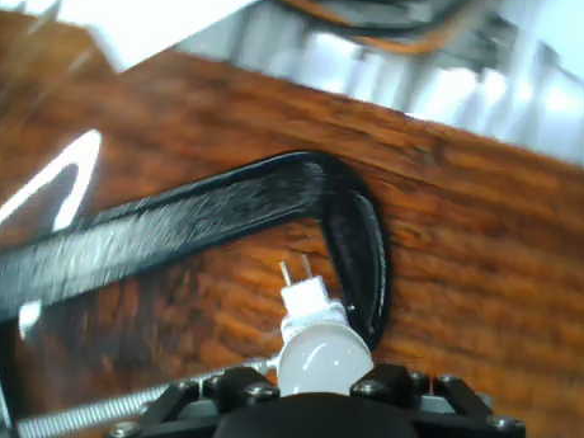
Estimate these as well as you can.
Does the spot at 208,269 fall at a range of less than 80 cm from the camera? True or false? true
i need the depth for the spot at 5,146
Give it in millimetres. Around 391 mm.
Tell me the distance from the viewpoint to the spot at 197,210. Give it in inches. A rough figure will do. 15 in from the camera.
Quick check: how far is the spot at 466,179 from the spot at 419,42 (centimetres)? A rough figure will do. Straight line: 10 cm.
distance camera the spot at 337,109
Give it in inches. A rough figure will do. The spot at 337,109 sits about 15 in away.
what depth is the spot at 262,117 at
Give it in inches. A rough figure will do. It's roughly 15 in from the lens.
